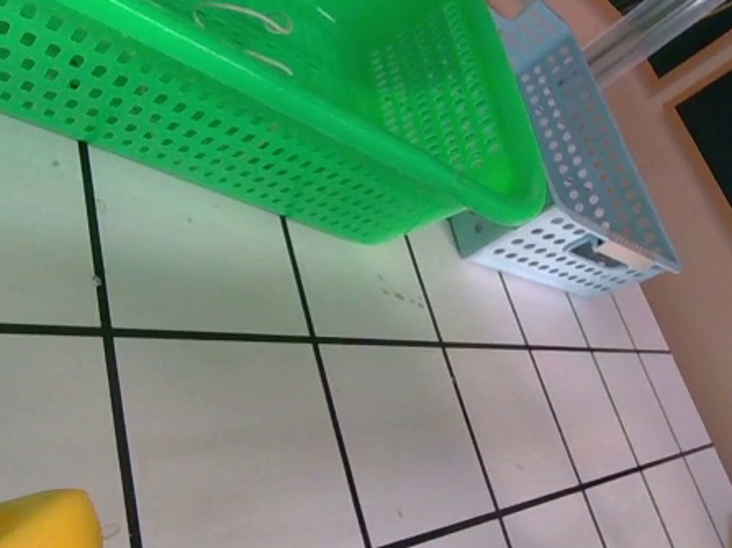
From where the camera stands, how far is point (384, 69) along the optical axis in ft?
1.46

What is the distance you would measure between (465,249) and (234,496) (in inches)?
9.92

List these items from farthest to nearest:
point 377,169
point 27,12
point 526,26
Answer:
point 526,26
point 377,169
point 27,12

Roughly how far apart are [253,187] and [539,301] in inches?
11.08

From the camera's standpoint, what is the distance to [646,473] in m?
0.49

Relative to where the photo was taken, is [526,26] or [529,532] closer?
[529,532]

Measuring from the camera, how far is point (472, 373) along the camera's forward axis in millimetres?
390

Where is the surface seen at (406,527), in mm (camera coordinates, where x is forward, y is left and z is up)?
(295, -19, -117)

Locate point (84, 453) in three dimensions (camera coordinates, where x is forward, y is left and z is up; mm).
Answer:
(216, 92, -59)

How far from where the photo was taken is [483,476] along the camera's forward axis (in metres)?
0.35

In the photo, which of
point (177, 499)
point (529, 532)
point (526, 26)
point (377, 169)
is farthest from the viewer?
point (526, 26)

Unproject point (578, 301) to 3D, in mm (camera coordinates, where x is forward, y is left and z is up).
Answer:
(551, -185, -24)

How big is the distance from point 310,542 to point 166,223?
14.7 centimetres

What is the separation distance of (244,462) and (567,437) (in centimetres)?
26.0

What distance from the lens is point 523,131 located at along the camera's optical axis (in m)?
0.36

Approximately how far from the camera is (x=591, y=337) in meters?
0.54

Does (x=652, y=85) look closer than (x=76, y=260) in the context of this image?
No

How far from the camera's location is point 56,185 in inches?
10.14

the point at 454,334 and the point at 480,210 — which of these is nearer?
the point at 480,210

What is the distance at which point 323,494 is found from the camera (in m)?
0.27

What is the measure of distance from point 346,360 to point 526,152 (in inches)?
5.94

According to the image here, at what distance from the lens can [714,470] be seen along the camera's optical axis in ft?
1.94

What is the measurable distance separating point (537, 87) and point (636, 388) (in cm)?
31.6
